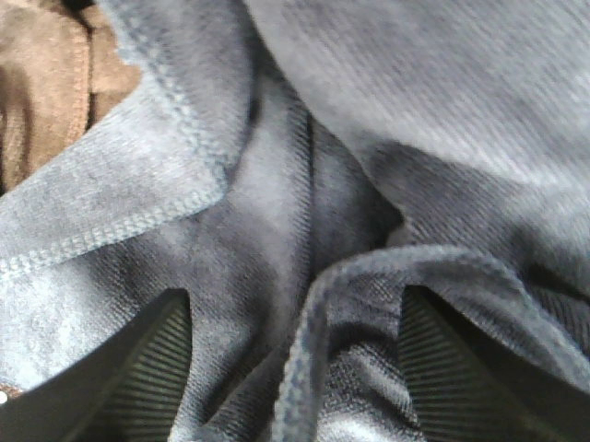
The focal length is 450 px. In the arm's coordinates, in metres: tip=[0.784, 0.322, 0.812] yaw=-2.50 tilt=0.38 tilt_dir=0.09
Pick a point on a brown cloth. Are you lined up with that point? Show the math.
Brown cloth: pixel (64, 75)
Going straight down, the gripper lands at: (318, 287)
Error right in the picture ≈ -0.086 m
Error up in the picture ≈ 0.065 m
Picture right, in the arm's axes = (cos(yaw), sin(yaw)) = (cos(-2.50), sin(-2.50)) = (-0.801, -0.598)
Picture up, in the arm's axes = (-sin(yaw), cos(yaw)) = (0.598, -0.801)
Move = error right · picture right + error up · picture up = -0.086 · (-0.801, -0.598) + 0.065 · (0.598, -0.801) = (0.108, -0.001) m
New position = tip + move = (0.784, 0.322) + (0.108, -0.001) = (0.892, 0.321) m
Length of the move = √(0.108² + (-0.001)²) = 0.108 m
Lined up (within 0.02 m)? 0.108 ≥ 0.02, so no
